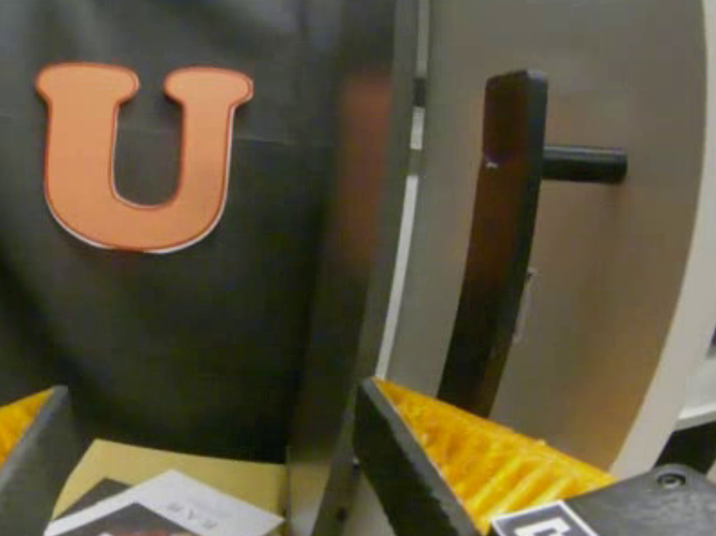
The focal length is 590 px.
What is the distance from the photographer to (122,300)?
878 mm

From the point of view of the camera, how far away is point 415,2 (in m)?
0.322

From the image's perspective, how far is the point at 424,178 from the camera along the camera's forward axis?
35.8cm

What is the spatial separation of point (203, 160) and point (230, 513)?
578 mm

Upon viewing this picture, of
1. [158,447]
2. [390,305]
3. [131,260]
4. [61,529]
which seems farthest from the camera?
[158,447]

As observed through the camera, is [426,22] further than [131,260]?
No

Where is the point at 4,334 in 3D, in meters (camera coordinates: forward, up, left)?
(0.854, -0.161, 0.590)

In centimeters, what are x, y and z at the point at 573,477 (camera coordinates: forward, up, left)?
(10.6, -5.1, -4.6)

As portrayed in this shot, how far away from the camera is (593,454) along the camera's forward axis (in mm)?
160

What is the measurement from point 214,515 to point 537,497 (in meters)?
0.611

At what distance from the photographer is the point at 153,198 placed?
85.1cm

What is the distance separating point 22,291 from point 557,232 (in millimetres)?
887

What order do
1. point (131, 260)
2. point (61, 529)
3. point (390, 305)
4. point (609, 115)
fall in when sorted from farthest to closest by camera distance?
point (131, 260), point (61, 529), point (390, 305), point (609, 115)

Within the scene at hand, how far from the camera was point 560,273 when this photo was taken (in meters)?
0.200

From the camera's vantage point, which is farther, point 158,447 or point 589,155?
point 158,447

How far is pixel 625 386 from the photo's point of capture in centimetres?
15.0

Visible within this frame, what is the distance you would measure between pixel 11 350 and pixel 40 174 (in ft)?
1.200

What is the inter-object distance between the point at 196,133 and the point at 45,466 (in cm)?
78.5

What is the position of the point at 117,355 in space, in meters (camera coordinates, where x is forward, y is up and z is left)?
(0.909, -0.185, 0.394)

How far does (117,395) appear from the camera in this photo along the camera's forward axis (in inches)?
36.85

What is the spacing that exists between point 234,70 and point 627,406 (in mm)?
817

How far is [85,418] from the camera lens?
3.089 feet

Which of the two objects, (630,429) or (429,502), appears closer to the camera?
(429,502)
